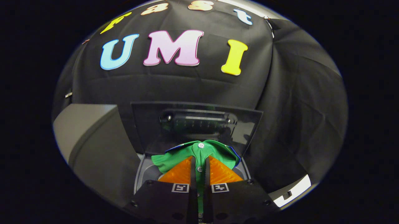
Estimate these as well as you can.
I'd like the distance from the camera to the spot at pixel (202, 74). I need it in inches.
About 24.2 inches

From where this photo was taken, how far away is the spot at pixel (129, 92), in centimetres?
About 55.9 centimetres

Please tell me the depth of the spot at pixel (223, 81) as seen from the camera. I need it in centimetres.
About 65.9 centimetres

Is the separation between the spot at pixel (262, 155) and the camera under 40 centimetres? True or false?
False

